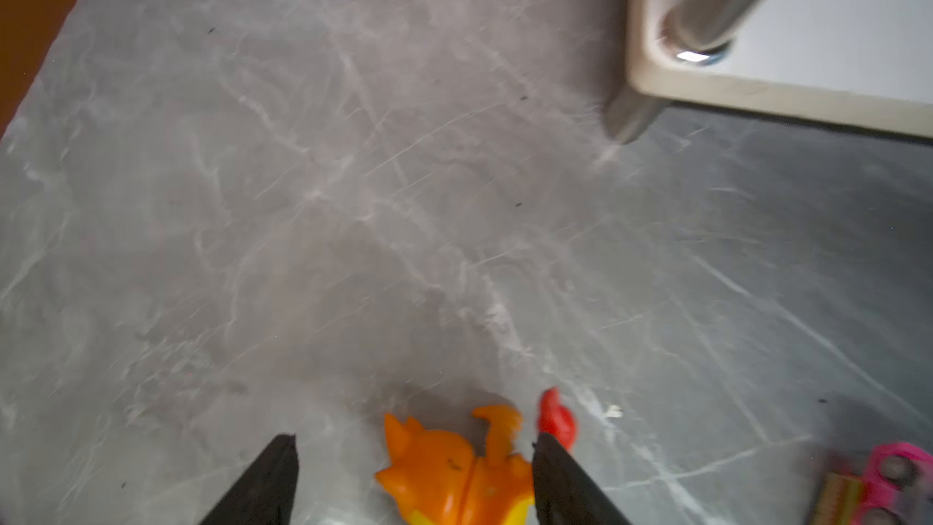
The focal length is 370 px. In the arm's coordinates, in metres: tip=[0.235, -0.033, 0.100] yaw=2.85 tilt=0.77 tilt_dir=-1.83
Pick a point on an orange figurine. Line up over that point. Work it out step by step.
Orange figurine: at (448, 480)
Where the gripper would land: (418, 413)
Gap right in the picture ≈ 0.013 m
Gap up in the picture ≈ -0.020 m
Picture right, in the arm's axes = (cos(yaw), sin(yaw)) = (cos(2.85), sin(2.85)) = (-0.958, 0.287)
Picture up, in the arm's axes = (-sin(yaw), cos(yaw)) = (-0.287, -0.958)
Move = gap right × picture right + gap up × picture up = 0.013 × (-0.958, 0.287) + (-0.020) × (-0.287, -0.958) = (-0.007, 0.023) m
Goal = tip + move = (0.235, -0.033) + (-0.007, 0.023) = (0.228, -0.010) m
Length of the move = √((-0.007)² + 0.023²) = 0.024 m
Lined up already (within 0.02 m)? 0.024 ≥ 0.02, so no
